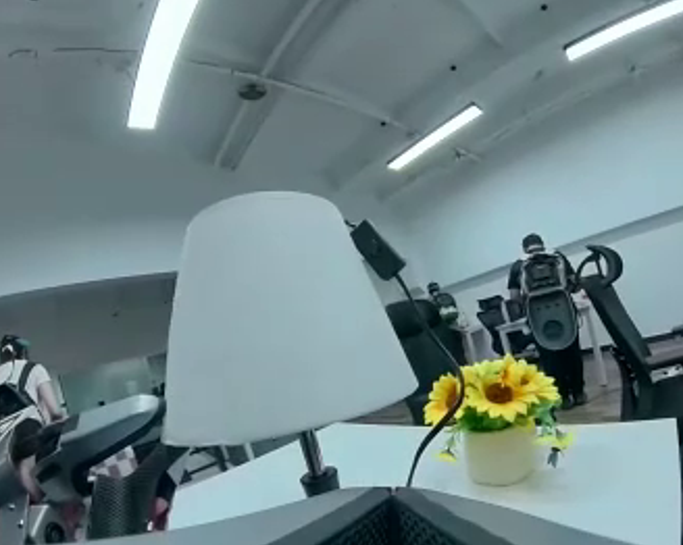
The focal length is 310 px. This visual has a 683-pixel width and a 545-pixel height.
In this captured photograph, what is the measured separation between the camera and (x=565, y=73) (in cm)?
282.6

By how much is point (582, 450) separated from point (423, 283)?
4875 millimetres

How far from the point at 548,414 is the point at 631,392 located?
42.91 inches

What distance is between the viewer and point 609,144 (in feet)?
9.145

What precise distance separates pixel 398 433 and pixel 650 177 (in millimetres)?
3895

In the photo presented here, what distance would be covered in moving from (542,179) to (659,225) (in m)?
1.480

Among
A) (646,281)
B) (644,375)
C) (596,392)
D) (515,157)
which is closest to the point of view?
(644,375)

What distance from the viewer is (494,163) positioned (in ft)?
12.945

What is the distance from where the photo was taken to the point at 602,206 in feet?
9.528

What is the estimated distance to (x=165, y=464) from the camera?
0.196 metres

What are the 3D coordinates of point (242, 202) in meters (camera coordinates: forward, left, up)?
(0.232, 0.072, 0.051)

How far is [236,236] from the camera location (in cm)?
22.1

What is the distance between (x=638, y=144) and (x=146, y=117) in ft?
14.898

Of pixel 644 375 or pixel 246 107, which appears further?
pixel 246 107

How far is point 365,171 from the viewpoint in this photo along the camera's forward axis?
4.412m

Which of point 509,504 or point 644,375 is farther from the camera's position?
point 644,375

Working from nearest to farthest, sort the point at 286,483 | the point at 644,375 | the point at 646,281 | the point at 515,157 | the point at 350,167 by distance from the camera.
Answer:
1. the point at 286,483
2. the point at 644,375
3. the point at 646,281
4. the point at 515,157
5. the point at 350,167

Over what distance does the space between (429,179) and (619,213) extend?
274.3 centimetres

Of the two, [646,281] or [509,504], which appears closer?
[509,504]

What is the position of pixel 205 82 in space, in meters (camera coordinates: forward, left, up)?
(2.770, 1.284, 1.787)

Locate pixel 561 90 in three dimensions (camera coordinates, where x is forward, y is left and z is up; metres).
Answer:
(2.915, -2.350, 2.190)

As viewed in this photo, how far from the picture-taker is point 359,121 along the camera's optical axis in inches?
148.12

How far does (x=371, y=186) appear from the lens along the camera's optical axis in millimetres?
5010
